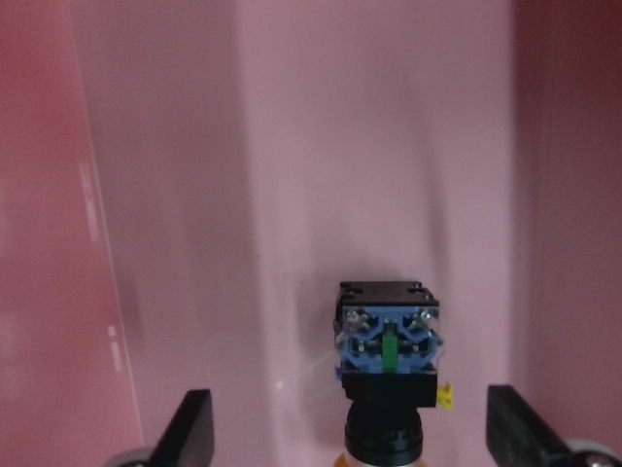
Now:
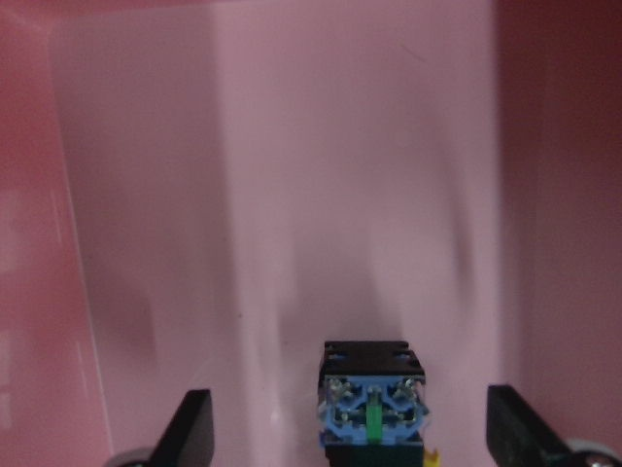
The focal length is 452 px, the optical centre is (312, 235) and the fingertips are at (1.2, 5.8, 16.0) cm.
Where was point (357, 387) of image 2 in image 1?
[374, 318]
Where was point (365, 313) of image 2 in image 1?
[379, 254]
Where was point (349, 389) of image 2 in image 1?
[366, 321]
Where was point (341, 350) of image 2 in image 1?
[356, 288]
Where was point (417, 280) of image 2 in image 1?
[430, 222]
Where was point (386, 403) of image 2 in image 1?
[401, 334]
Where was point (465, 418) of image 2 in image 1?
[475, 356]
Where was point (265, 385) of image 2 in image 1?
[282, 324]
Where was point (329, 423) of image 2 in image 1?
[347, 353]
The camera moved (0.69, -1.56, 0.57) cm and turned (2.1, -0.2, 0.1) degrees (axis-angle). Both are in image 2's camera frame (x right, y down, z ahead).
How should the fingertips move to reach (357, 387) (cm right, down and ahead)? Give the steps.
Same point in image 1: (374, 318)
Lens distortion: small
Without the rotation = (374, 318) rotated by (-2.1, 0.2, -0.1) degrees = (376, 335)
Disparity in y = 335 - 387 = -52 px
Pixels from centre = 335 - 235 = 100 px
Depth = (focal length * move down - pixels from centre * move ahead) / disparity = (452 * (-1.56) - 100 * 0.57) / (-52) = (-705.12 - 57) / (-52) = -762.12 / (-52) = 14.7 cm
Right of the camera = (x - centre x) * depth / focal length = (357 - 312) * 14.7 / 452 = 1.5 cm
Down from the camera = (y - centre y) * depth / focal length = (387 - 235) * 14.7 / 452 = 4.9 cm
From the fingertips = (right, down, depth) - fingertips = (1.5, 4.9, 14.7) - (1.2, 5.8, 16.0) = (0.3, -0.9, -1.3) cm
If I closed now, would that point be between the fingertips? yes
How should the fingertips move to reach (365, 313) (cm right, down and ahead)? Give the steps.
Same point in image 1: (379, 254)
Lens distortion: small
Without the rotation = (379, 254) rotated by (-2.1, 0.2, -0.1) degrees = (381, 271)
Disparity in y = 271 - 313 = -42 px
Pixels from centre = 271 - 235 = 36 px
Depth = (focal length * move down - pixels from centre * move ahead) / disparity = (452 * (-1.56) - 36 * 0.57) / (-42) = (-705.12 - 20.52) / (-42) = -725.64 / (-42) = 17.3 cm
Right of the camera = (x - centre x) * depth / focal length = (365 - 312) * 17.3 / 452 = 2.0 cm
Down from the camera = (y - centre y) * depth / focal length = (313 - 235) * 17.3 / 452 = 3.0 cm
From the fingertips = (right, down, depth) - fingertips = (2.0, 3.0, 17.3) - (1.2, 5.8, 16.0) = (0.8, -2.8, 1.3) cm
If I closed now, would that point be between the fingertips? no
